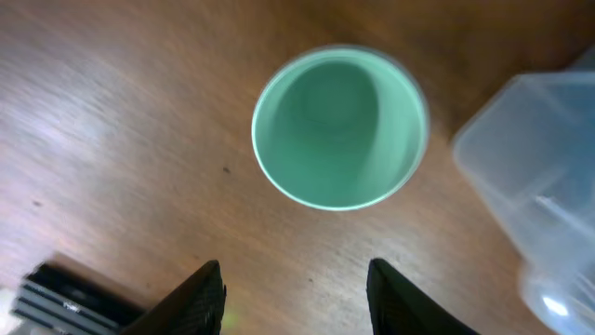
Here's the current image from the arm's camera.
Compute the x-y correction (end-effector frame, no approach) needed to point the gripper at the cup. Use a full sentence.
In the plane perpendicular to the gripper's axis, the tool must move to align with the cup by 0.029 m right and 0.008 m up.

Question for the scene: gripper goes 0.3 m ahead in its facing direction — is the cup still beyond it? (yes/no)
no

